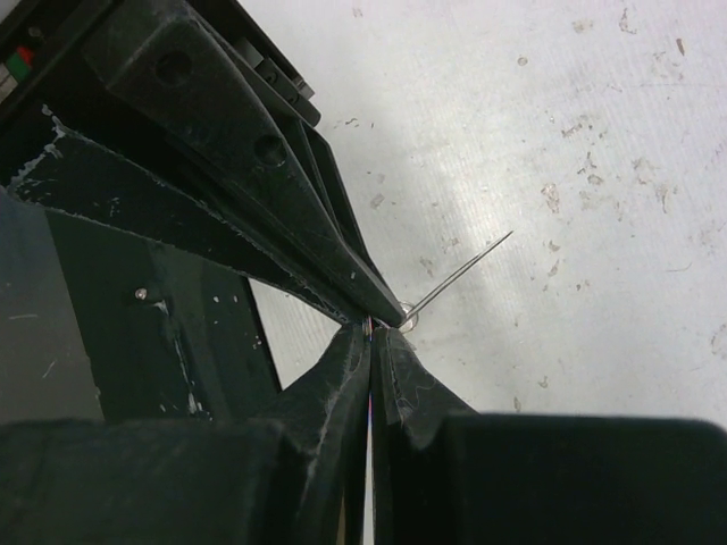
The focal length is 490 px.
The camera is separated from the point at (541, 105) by 35 centimetres.
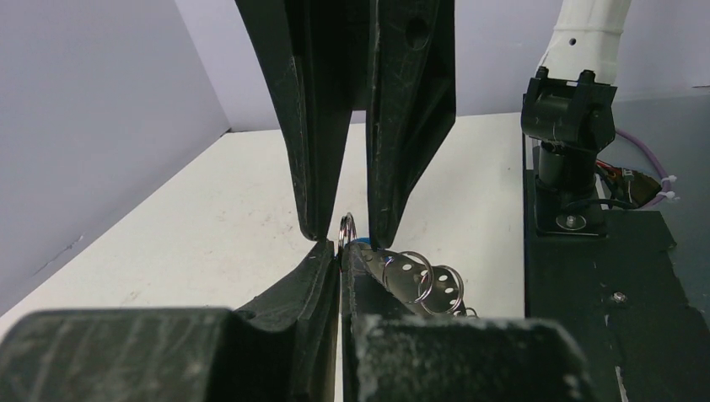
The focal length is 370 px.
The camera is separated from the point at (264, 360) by 5 centimetres.
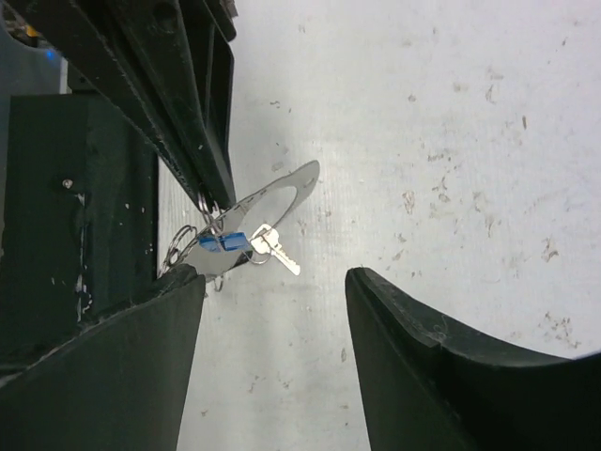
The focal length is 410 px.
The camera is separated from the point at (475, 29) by 41 centimetres.
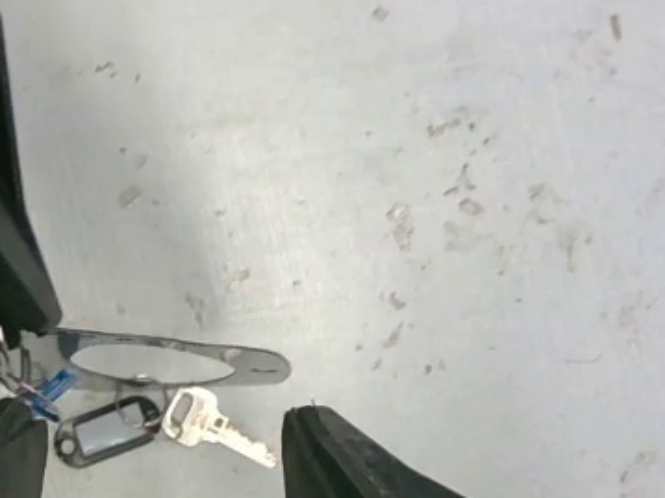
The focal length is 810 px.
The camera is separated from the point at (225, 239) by 36 centimetres.
